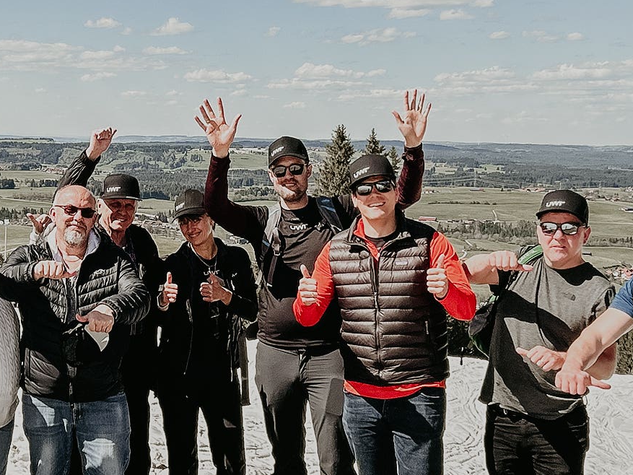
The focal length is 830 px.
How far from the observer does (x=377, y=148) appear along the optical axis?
169 feet

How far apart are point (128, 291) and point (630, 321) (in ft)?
10.1

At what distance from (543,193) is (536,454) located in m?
1.65

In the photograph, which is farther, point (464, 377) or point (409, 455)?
point (464, 377)

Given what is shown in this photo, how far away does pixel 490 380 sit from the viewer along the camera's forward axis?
5.60 metres

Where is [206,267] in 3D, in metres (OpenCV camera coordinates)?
(-0.86, 0.24, 6.42)

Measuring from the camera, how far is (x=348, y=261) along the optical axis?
18.3 feet

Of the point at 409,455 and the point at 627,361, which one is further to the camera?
the point at 627,361

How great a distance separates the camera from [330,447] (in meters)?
5.84

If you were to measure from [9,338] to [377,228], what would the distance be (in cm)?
260

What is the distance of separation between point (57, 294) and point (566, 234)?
329 cm

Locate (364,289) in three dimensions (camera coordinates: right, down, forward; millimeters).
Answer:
(305, 349, 5499)

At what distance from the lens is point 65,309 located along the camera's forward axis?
5.45 meters

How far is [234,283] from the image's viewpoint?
6.35 meters

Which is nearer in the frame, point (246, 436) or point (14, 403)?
point (14, 403)

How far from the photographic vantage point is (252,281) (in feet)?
21.2

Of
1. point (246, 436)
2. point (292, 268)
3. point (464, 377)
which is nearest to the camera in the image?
point (292, 268)

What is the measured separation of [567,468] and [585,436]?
0.82 feet

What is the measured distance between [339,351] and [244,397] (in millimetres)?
1089

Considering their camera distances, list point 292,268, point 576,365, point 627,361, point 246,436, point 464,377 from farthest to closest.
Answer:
point 627,361 → point 464,377 → point 246,436 → point 292,268 → point 576,365

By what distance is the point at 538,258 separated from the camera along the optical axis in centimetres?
556

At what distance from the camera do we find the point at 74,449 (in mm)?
5814

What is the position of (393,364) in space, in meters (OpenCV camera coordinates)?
(0.50, 0.83, 5.41)
